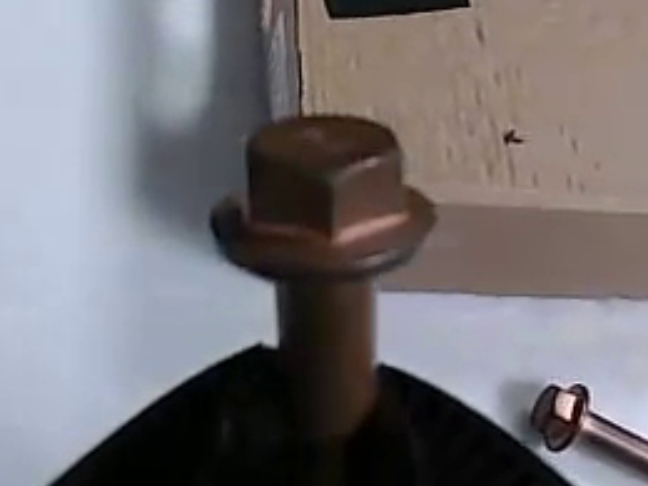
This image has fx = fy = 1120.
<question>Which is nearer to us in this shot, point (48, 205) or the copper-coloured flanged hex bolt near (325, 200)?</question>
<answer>the copper-coloured flanged hex bolt near (325, 200)</answer>
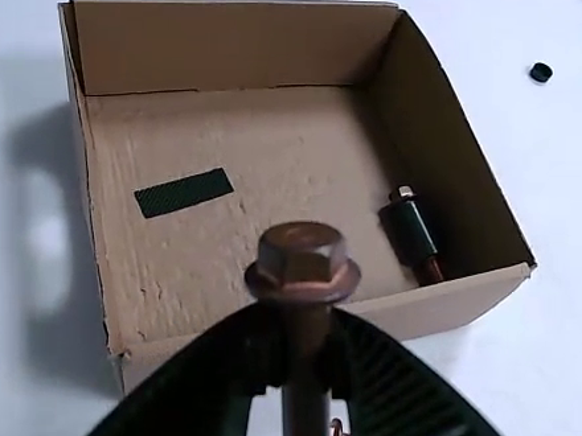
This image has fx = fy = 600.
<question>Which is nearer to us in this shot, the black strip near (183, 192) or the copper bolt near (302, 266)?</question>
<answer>the copper bolt</answer>
